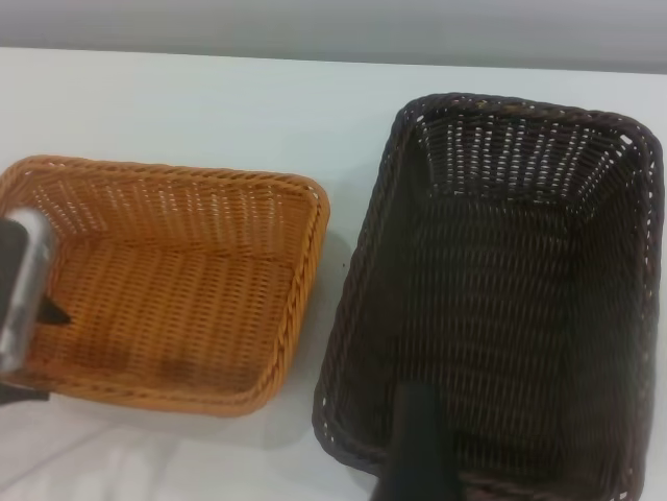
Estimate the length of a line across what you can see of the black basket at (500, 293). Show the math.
True span ≈ 20.1 cm
Edge pixels: (346, 279), (656, 321)
Apparent span = √((656 − 346)² + (321 − 279)²) = 313 px
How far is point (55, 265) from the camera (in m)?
0.599
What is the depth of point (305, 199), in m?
0.493
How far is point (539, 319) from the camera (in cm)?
50.2
